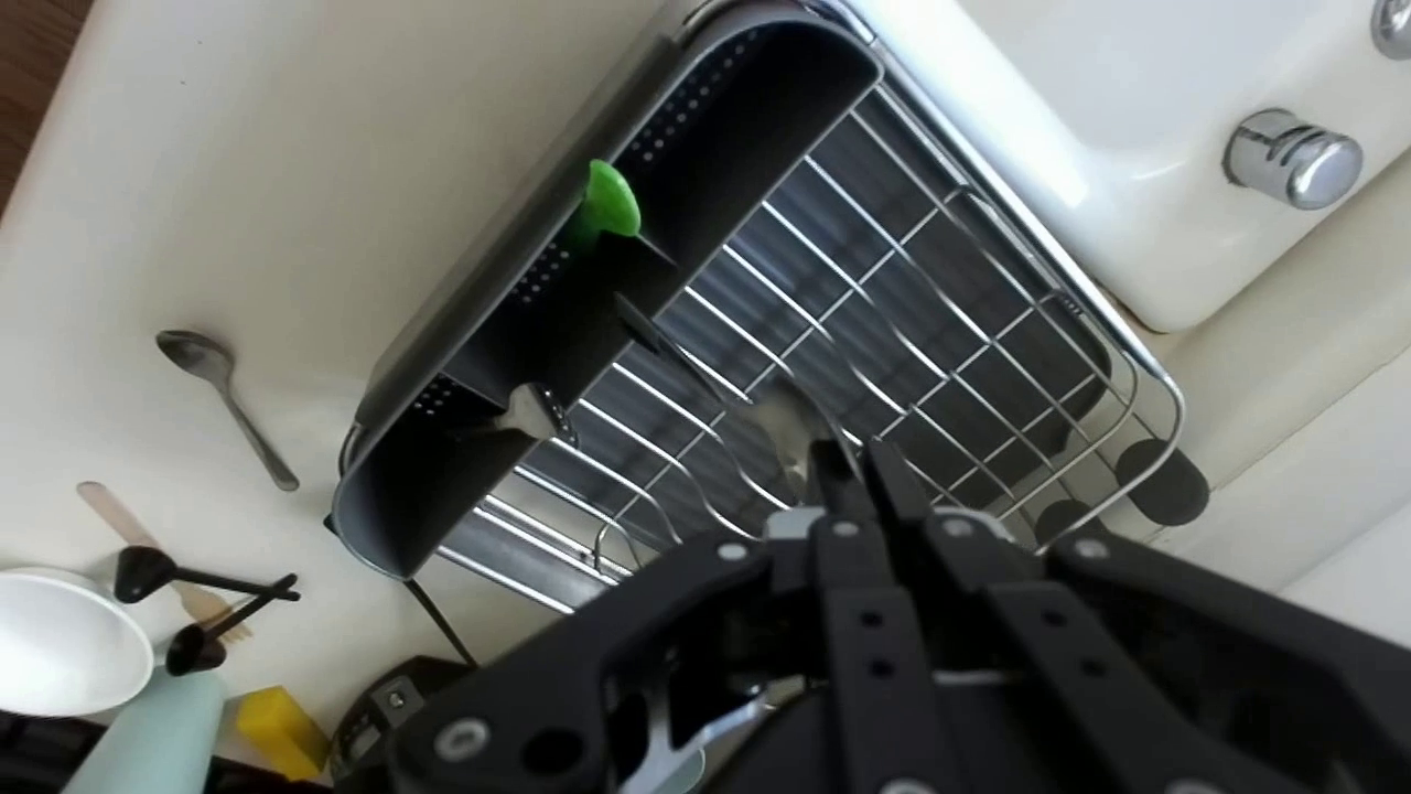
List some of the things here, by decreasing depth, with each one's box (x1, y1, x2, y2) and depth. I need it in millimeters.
1. yellow sponge: [236, 686, 330, 781]; 638 mm
2. wooden fork: [76, 482, 251, 645]; 580 mm
3. white bowl: [0, 568, 153, 717]; 565 mm
4. light blue cup: [64, 668, 225, 794]; 560 mm
5. white sink: [850, 0, 1411, 331]; 468 mm
6. metal dish rack: [438, 7, 1194, 611]; 462 mm
7. chrome faucet knob: [1224, 109, 1364, 211]; 444 mm
8. black utensil holder: [332, 6, 883, 578]; 370 mm
9. green plastic utensil: [566, 159, 642, 254]; 272 mm

